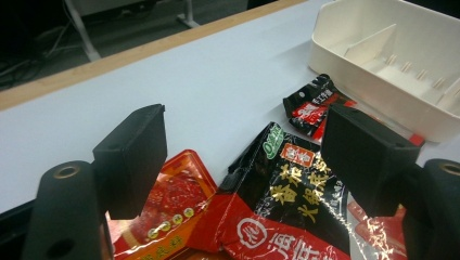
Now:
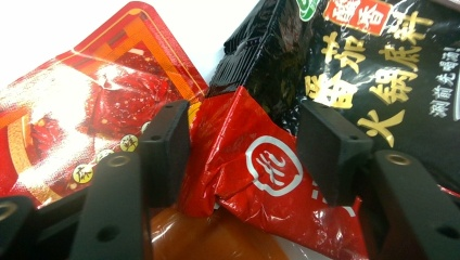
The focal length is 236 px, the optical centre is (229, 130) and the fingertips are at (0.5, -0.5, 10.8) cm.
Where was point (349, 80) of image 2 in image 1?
[293, 189]
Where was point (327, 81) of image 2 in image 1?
[282, 188]
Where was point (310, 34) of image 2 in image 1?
[273, 165]
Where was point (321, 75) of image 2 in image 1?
[279, 185]
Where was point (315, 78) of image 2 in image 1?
[275, 187]
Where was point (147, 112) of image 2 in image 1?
[187, 202]
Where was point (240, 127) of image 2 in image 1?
[234, 212]
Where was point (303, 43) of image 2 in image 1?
[269, 170]
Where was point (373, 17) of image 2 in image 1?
[305, 158]
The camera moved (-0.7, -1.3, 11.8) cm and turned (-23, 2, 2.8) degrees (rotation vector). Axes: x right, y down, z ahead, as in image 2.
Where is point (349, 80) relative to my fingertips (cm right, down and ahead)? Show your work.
Same point in image 1: (293, 189)
Lens distortion: small
Without the rotation = (293, 189) rotated by (23, -2, -2.8) degrees = (284, 90)
Shift in x = 284 - 349 = -65 px
Pixels from centre = 284 - 229 = 55 px
Depth = (focal length * move right - pixels from centre * move ahead) / shift = (236 * (-0.7) - 55 * 11.8) / (-65) = (-165.2 - 649) / (-65) = -814.2 / (-65) = 12.5 cm
Right of the camera = (x - centre x) * depth / focal length = (349 - 229) * 12.5 / 236 = 6.4 cm
Down from the camera = (y - centre y) * depth / focal length = (80 - 130) * 12.5 / 236 = -2.6 cm
From the fingertips = (right, down, depth) - fingertips = (6.4, -2.6, 12.5) - (0.5, -0.5, 10.8) = (5.9, -2.1, 1.7) cm
If I closed now, would that point be between the fingertips? no
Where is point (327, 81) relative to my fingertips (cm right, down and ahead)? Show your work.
Same point in image 1: (282, 188)
Lens distortion: small
Without the rotation = (282, 188) rotated by (23, -2, -2.8) degrees = (273, 89)
Shift in x = 273 - 327 = -54 px
Pixels from centre = 273 - 229 = 44 px
Depth = (focal length * move right - pixels from centre * move ahead) / shift = (236 * (-0.7) - 44 * 11.8) / (-54) = (-165.2 - 519.2) / (-54) = -684.4 / (-54) = 12.7 cm
Right of the camera = (x - centre x) * depth / focal length = (327 - 229) * 12.7 / 236 = 5.3 cm
Down from the camera = (y - centre y) * depth / focal length = (81 - 130) * 12.7 / 236 = -2.6 cm
From the fingertips = (right, down, depth) - fingertips = (5.3, -2.6, 12.7) - (0.5, -0.5, 10.8) = (4.8, -2.1, 1.9) cm
If I closed now, would that point be between the fingertips? no
